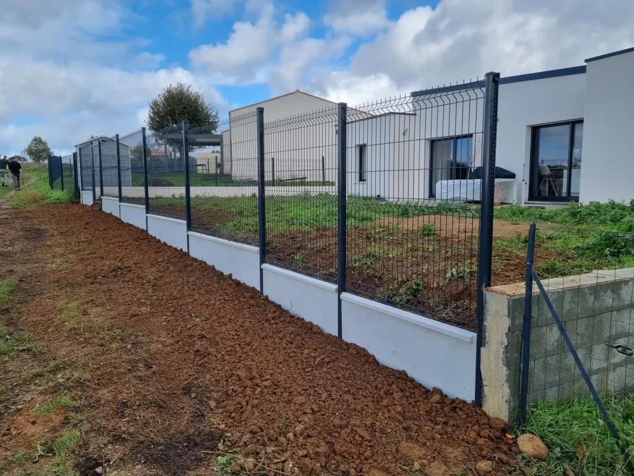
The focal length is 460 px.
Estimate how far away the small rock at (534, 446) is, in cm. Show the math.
Opposite edges: (516, 439), (548, 453)
Real size: about 22.1 cm
Size in pixels = sqrt((548 - 516)^2 + (453 - 439)^2) = 35 px
Distance from the camera = focal length * real size / size in pixels = 460 * 22.1 / 35 = 290.5 cm
